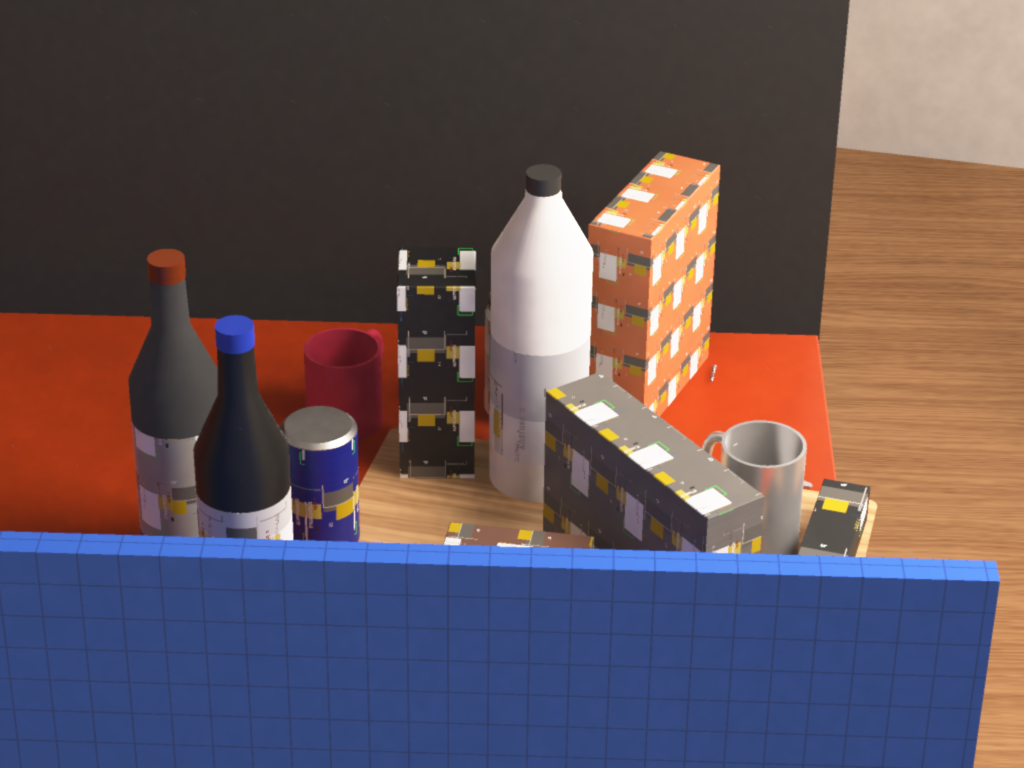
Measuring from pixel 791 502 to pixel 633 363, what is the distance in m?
0.243

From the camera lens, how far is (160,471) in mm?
2113

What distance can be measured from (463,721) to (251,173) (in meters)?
1.087

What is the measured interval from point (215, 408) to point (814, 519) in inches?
21.55

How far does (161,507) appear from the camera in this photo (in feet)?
7.001

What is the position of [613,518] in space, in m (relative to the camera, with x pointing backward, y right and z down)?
(-2.132, 0.085, 0.113)

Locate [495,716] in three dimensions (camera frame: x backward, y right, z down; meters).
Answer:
(-1.563, -0.010, 0.205)

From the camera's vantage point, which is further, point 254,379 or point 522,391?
point 522,391

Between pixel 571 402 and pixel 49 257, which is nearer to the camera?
pixel 571 402

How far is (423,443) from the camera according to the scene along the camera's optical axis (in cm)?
229.1

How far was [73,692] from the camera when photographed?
1564 mm

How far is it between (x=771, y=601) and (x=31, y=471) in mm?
1004

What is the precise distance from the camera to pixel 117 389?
2435 millimetres

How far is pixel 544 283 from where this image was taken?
7.089 ft

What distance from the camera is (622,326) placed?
2321 mm

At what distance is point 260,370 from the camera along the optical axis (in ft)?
8.094

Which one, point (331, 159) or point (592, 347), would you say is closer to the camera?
point (592, 347)

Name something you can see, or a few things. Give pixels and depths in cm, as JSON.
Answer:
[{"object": "mug", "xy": [346, 374], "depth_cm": 232.5}, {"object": "bottle", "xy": [535, 328], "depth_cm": 218.5}]
